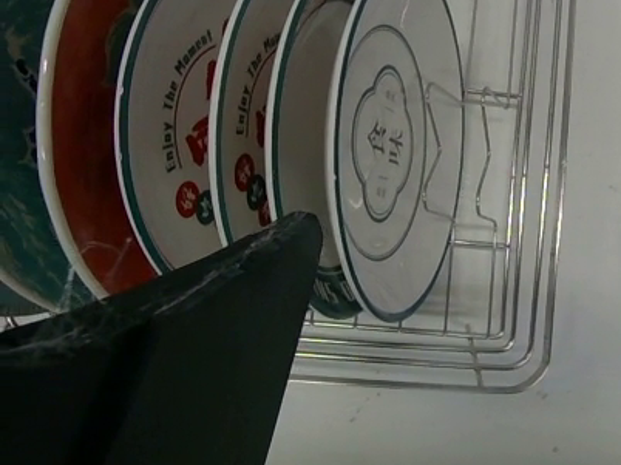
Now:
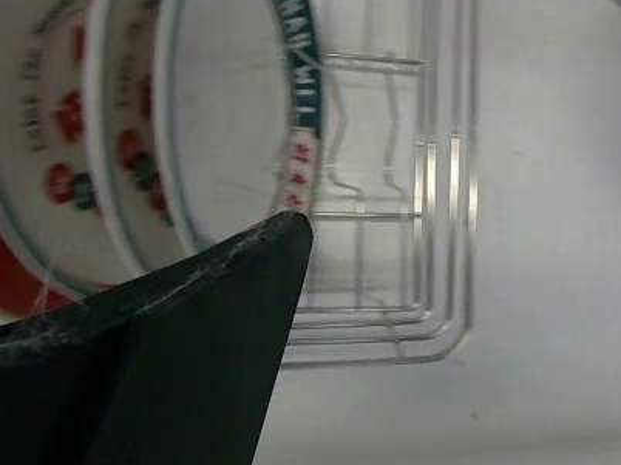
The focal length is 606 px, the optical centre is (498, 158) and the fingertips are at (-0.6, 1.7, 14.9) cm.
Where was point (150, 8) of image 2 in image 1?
[270, 46]
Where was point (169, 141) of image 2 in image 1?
[273, 166]
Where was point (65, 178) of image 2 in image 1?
[192, 195]
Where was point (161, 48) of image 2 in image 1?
[273, 82]
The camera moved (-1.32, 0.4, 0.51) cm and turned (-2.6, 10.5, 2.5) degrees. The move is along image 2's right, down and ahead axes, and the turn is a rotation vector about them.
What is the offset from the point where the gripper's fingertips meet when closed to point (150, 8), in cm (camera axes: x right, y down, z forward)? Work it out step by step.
Same point in image 1: (270, 46)
Lens distortion: too large to triangulate
Depth by eye ≈ 24.3 cm
Right of the camera ≈ -14.2 cm
Down from the camera ≈ -6.1 cm
From the fingertips = (right, down, depth) − fingertips = (-14.2, -6.1, 24.3) − (-0.6, 1.7, 14.9) = (-13.6, -7.8, 9.4) cm
Between the fingers? no
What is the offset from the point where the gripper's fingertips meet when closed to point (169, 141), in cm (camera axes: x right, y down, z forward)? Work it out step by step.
Same point in image 1: (273, 166)
Lens distortion: small, but the shift is too small to rely on once the turn is undone
Depth by eye ≈ 21.9 cm
Right of the camera ≈ -12.1 cm
Down from the camera ≈ -0.6 cm
From the fingertips = (right, down, depth) − fingertips = (-12.1, -0.6, 21.9) − (-0.6, 1.7, 14.9) = (-11.5, -2.3, 7.0) cm
Between the fingers? no
